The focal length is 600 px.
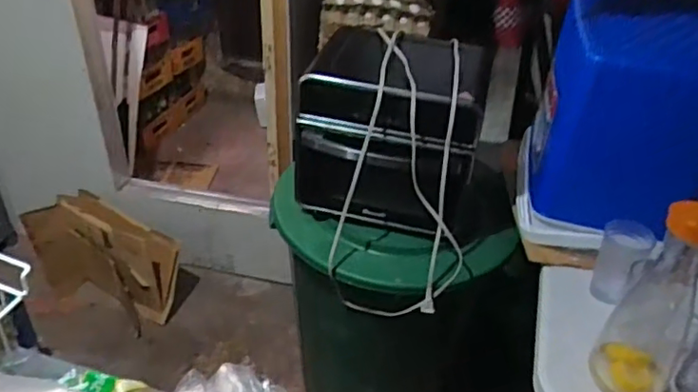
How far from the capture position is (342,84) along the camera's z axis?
1075 millimetres

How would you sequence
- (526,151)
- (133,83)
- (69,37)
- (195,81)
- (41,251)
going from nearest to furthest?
(526,151) → (69,37) → (41,251) → (133,83) → (195,81)

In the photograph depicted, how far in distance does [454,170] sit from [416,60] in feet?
0.796

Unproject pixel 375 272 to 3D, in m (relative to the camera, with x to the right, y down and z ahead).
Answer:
(0.051, 0.150, 1.174)

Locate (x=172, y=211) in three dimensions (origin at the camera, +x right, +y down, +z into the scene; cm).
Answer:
(-55.6, 4.9, 188.5)

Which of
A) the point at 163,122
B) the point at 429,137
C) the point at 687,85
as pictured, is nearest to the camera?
the point at 687,85

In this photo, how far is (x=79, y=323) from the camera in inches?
70.74

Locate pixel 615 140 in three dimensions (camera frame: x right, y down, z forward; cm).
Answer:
(44.8, -9.3, 100.4)

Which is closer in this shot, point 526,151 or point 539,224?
point 539,224

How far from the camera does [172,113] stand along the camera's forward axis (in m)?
2.530

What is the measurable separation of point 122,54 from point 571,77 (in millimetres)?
1624

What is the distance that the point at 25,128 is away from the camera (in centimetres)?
175.9

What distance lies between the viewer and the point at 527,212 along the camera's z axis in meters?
1.164

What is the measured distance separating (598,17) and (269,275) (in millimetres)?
1260

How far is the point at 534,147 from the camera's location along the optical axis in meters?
1.214

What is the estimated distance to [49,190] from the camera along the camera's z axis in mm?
1840

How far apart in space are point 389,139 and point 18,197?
1.335 metres

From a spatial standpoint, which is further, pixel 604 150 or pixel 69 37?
pixel 69 37

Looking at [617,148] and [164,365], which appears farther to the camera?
[164,365]

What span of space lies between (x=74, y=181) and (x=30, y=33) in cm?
44.8

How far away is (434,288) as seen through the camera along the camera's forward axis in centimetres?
111.5

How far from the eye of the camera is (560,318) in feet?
3.066

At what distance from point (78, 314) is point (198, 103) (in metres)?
1.168
